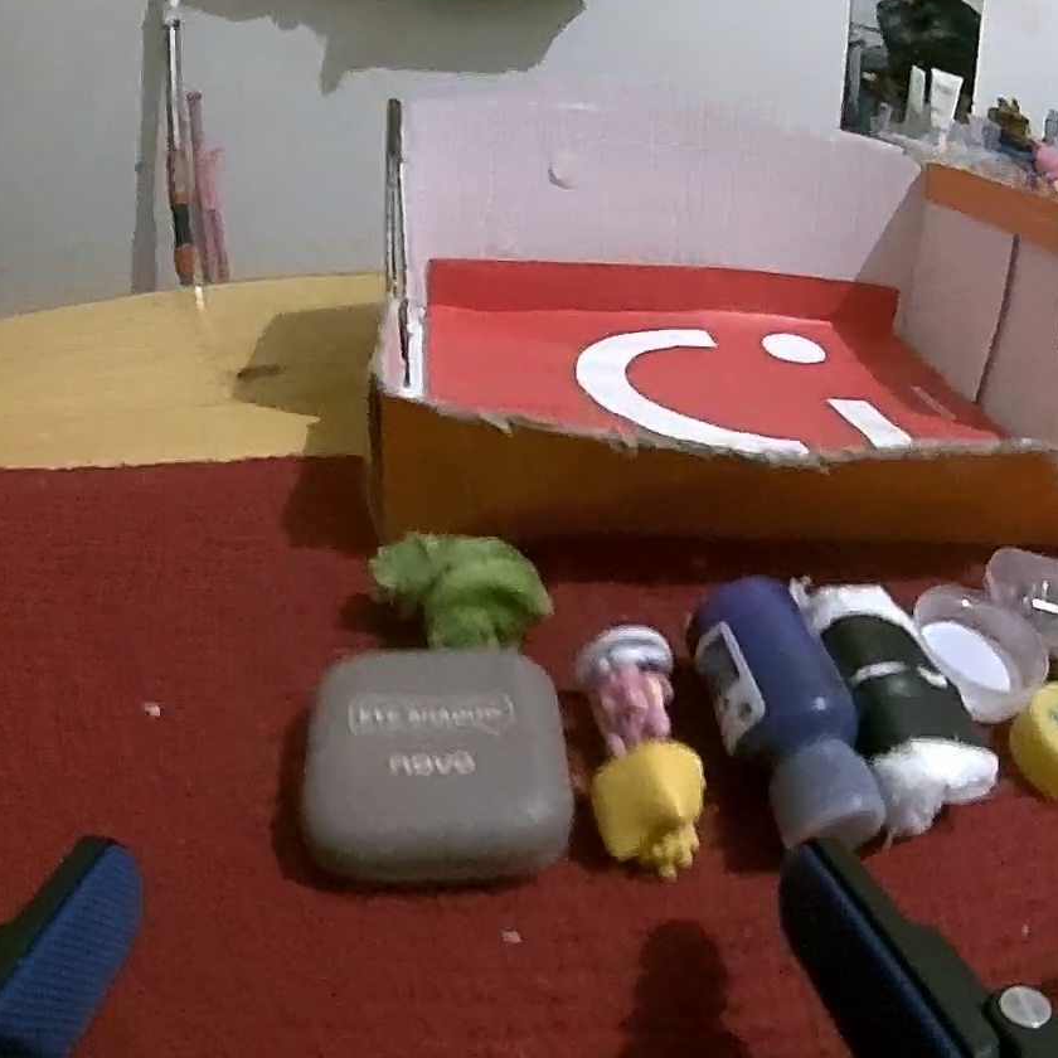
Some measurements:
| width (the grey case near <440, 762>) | 4.6 cm |
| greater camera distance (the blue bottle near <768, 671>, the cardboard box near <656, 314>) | the cardboard box |
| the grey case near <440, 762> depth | 13.3 cm |
